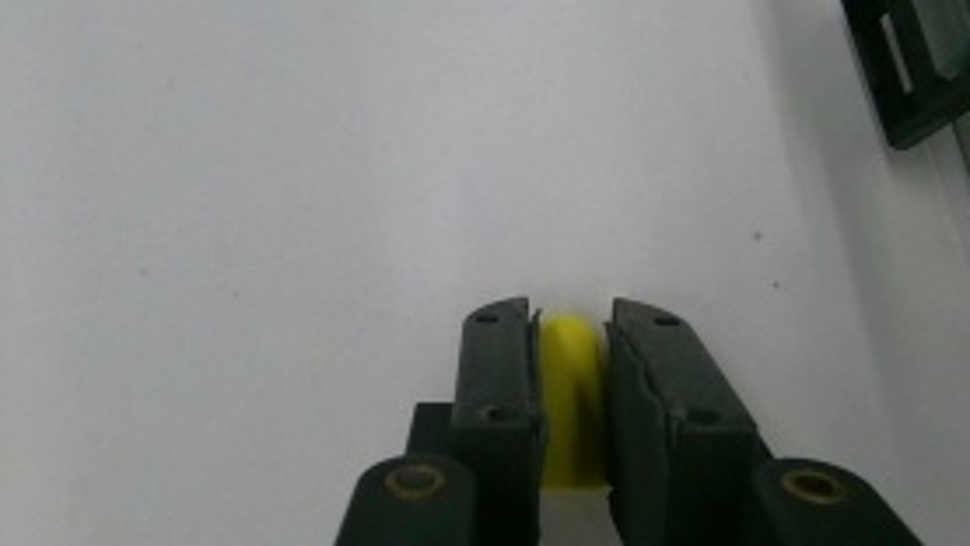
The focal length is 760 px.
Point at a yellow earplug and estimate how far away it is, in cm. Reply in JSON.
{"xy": [569, 337], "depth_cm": 9.3}
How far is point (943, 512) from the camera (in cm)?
10.7
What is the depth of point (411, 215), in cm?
12.0
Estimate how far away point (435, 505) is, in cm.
6.3
